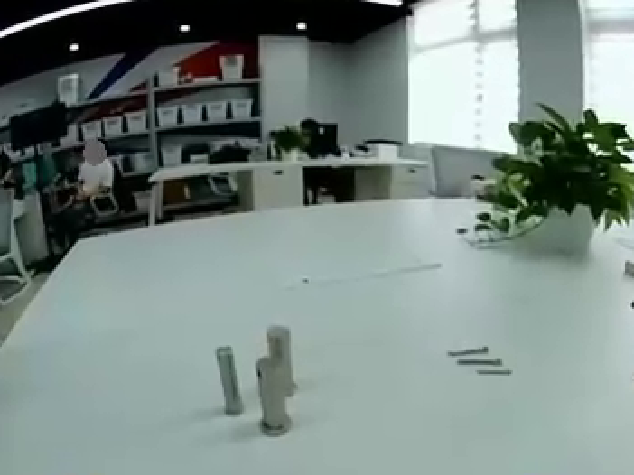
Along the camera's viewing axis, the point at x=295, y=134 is 362.2 cm out.
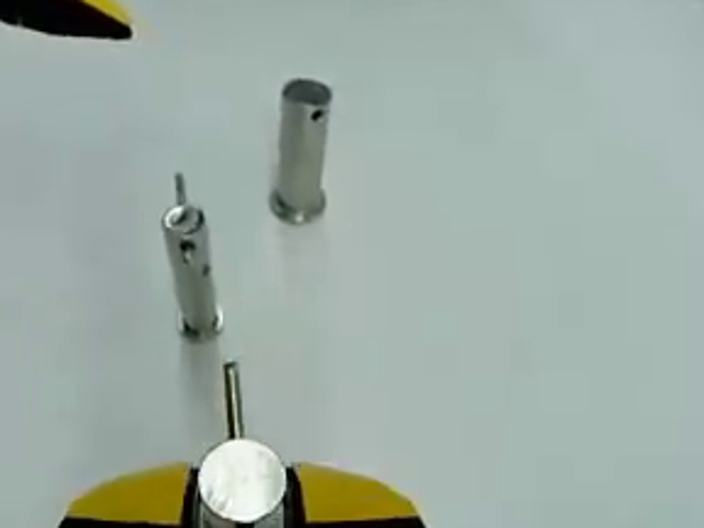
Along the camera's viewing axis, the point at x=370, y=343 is 20.5 cm out.
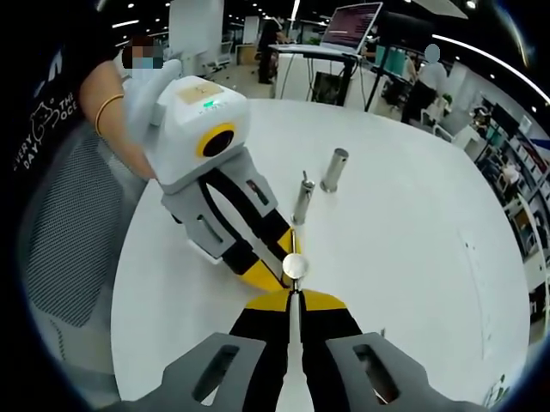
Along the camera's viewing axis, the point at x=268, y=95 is 234.0 cm out.
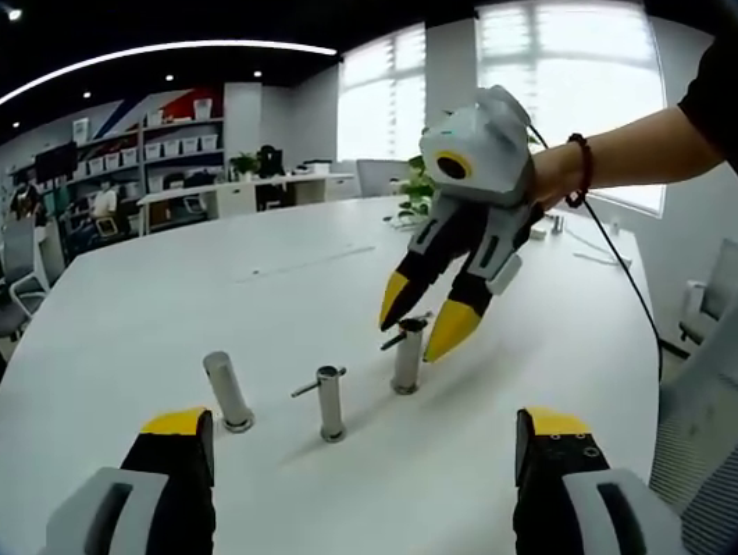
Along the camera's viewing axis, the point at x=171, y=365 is 24.7 cm out.
